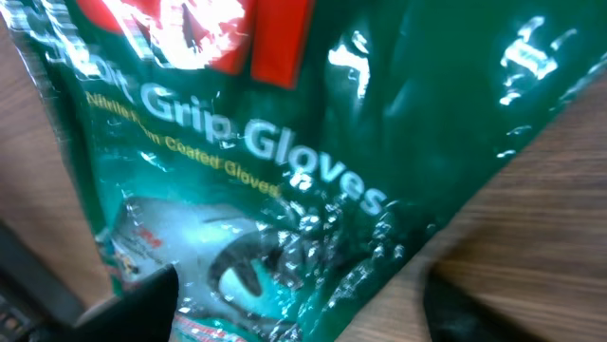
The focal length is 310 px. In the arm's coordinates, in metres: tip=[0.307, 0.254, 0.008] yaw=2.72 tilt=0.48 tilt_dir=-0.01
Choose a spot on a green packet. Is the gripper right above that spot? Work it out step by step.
Green packet: pixel (279, 156)
Going straight down, the gripper lands at: (307, 270)
Gap right in the picture ≈ -0.011 m
Gap up in the picture ≈ 0.039 m
Picture right, in the arm's axes = (cos(yaw), sin(yaw)) = (cos(2.72), sin(2.72)) = (-0.912, 0.409)
Picture up, in the arm's axes = (-sin(yaw), cos(yaw)) = (-0.409, -0.912)
Move = gap right · picture right + gap up · picture up = -0.011 · (-0.912, 0.409) + 0.039 · (-0.409, -0.912) = (-0.006, -0.040) m
Target = tip + move = (0.307, 0.254) + (-0.006, -0.040) = (0.301, 0.214) m
Distance to move = √((-0.006)² + (-0.040)²) = 0.040 m
Lined up (within 0.02 m)? 0.040 ≥ 0.02, so no
